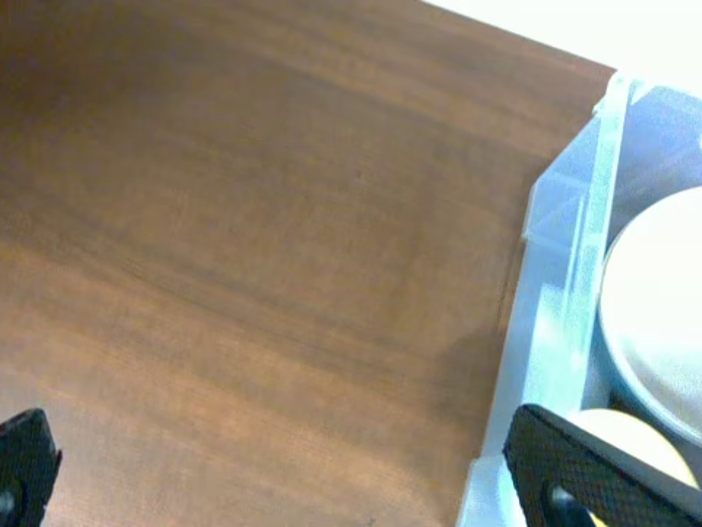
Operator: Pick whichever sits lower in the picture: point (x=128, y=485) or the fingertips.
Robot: Point (x=128, y=485) is lower in the picture.
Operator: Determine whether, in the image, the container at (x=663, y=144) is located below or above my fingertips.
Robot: In the image, the container at (x=663, y=144) is above the fingertips.
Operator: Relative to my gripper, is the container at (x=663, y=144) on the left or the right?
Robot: I'd say right.
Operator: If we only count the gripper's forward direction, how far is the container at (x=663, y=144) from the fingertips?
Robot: 31.0 centimetres more.
